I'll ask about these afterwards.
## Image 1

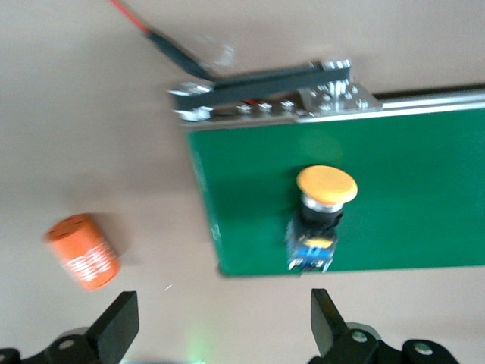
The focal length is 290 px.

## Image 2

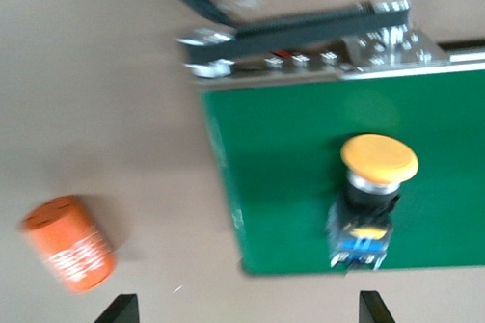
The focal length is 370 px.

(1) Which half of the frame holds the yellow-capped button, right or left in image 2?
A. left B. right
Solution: B
